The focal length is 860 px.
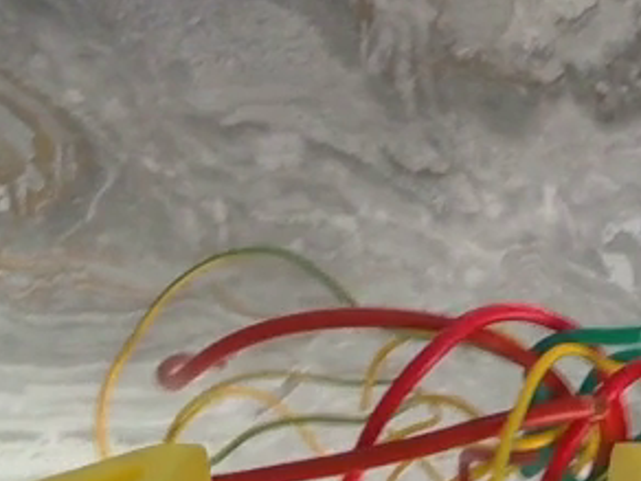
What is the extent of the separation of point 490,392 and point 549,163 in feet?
0.42

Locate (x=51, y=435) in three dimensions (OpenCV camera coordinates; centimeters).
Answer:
(-8.2, 5.9, 27.7)

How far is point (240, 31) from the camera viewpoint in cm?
33.3

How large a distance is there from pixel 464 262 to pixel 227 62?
0.15 metres

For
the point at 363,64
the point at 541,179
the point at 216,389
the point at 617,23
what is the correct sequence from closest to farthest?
the point at 216,389 → the point at 363,64 → the point at 541,179 → the point at 617,23

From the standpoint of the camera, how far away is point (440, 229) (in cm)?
39.0

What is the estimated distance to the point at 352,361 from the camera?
0.35 metres

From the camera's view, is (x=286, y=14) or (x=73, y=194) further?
(x=286, y=14)

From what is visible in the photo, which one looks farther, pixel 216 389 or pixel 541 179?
pixel 541 179

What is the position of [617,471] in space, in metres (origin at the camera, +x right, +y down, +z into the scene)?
(0.031, 0.024, 0.089)

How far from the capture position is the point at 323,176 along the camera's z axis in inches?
13.84

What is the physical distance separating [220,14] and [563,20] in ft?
0.74

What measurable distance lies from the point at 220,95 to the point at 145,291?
0.257 ft

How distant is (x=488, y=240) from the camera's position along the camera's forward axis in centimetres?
41.0

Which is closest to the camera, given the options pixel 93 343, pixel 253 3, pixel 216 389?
pixel 93 343

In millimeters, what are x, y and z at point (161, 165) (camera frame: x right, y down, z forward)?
(-55, -27, 307)

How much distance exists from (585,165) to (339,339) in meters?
0.20

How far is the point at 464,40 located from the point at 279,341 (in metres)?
0.18

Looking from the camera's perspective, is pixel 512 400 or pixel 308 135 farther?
pixel 512 400

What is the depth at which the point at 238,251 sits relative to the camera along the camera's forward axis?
32.4 centimetres

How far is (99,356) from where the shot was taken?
0.947 ft

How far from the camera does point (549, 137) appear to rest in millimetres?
449

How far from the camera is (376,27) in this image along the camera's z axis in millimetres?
378
